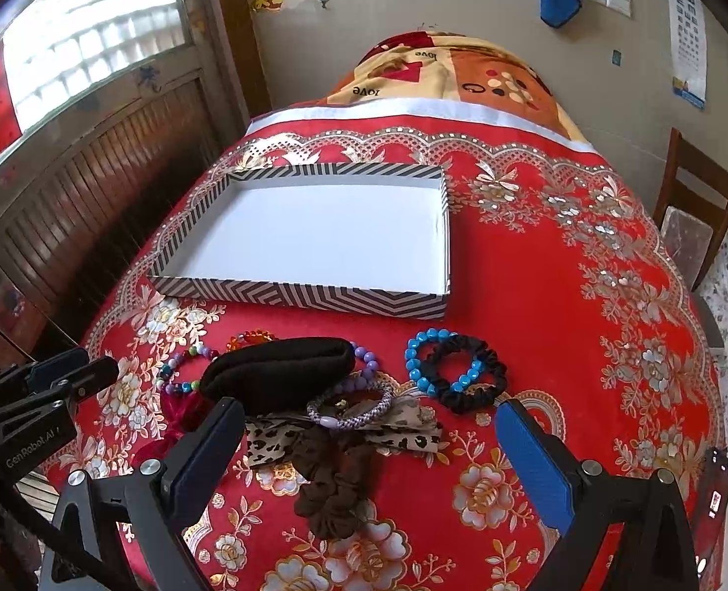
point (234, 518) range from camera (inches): 6.6
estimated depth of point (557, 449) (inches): 2.7
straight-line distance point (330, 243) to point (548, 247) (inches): 10.1
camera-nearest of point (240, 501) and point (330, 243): point (240, 501)
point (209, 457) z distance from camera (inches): 3.0
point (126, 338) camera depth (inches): 11.2
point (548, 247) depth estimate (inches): 12.4
